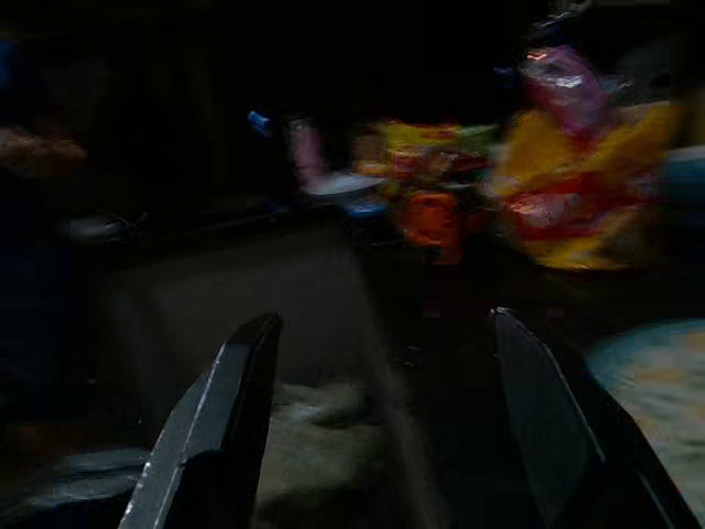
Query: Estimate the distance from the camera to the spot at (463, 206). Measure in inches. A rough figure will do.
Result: The camera is 19 inches from the spot at (463, 206).
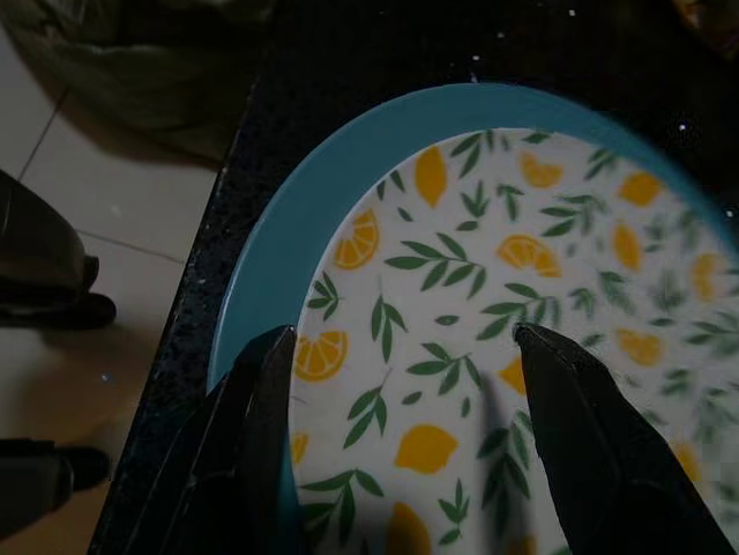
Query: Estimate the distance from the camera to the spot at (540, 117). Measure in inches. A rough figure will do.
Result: The camera is 7 inches from the spot at (540, 117).
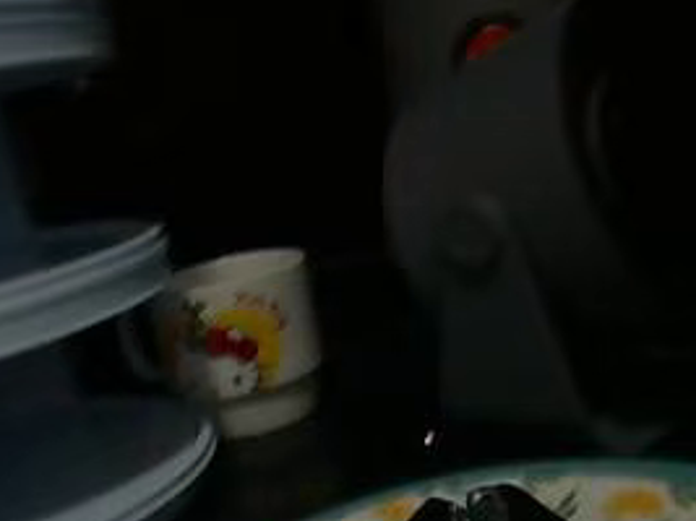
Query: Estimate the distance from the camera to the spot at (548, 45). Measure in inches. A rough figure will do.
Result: The camera is 16 inches from the spot at (548, 45).
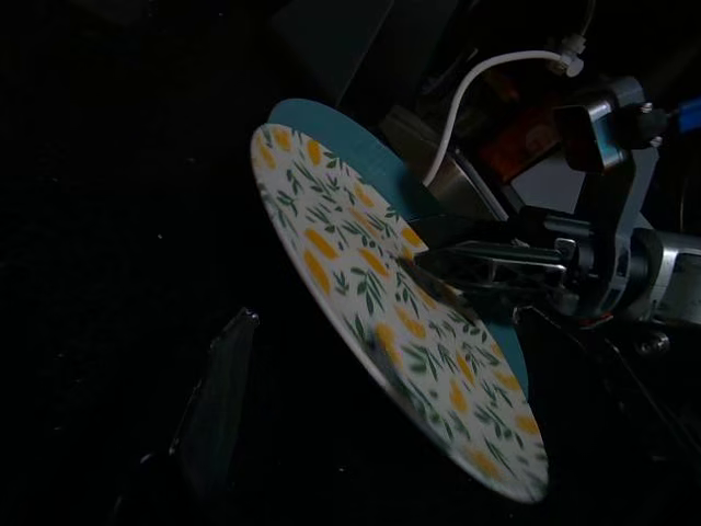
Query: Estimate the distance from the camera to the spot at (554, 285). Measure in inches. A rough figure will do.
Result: The camera is 9 inches from the spot at (554, 285).
